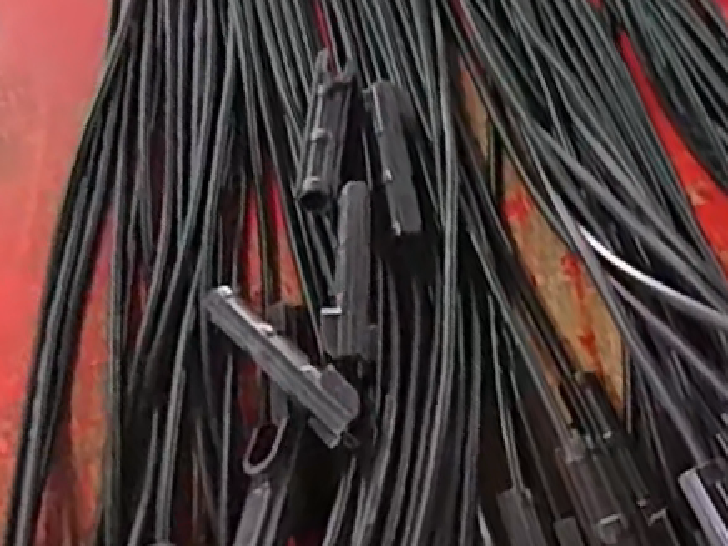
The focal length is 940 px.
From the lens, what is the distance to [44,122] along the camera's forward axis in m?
0.780

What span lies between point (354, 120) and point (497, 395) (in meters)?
0.246

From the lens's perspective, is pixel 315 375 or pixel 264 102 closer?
pixel 315 375

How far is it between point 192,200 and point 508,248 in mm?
237

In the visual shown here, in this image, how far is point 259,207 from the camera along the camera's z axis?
70.0cm

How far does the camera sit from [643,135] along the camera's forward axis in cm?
72.2

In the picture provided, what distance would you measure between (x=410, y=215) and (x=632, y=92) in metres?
0.226

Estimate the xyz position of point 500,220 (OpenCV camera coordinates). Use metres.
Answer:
(0.103, -0.040, 0.704)

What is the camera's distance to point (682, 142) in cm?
72.3

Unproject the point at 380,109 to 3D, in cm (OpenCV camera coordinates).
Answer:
(1.3, -12.6, 71.8)

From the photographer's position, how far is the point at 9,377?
64.4cm

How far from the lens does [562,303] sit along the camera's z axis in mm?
666

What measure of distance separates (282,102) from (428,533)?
38.0 cm

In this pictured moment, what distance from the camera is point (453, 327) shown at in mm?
618

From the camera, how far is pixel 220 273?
67.2 cm

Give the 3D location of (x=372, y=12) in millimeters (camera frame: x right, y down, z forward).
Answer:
(7, -225, 807)

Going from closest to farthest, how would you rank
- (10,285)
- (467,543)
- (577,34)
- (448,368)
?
(467,543) < (448,368) < (10,285) < (577,34)

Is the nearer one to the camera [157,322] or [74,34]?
[157,322]

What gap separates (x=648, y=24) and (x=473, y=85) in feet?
0.531

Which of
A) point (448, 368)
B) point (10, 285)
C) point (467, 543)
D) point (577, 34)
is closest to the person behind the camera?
point (467, 543)

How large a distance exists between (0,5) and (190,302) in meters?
0.371

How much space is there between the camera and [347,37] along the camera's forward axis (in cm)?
79.0
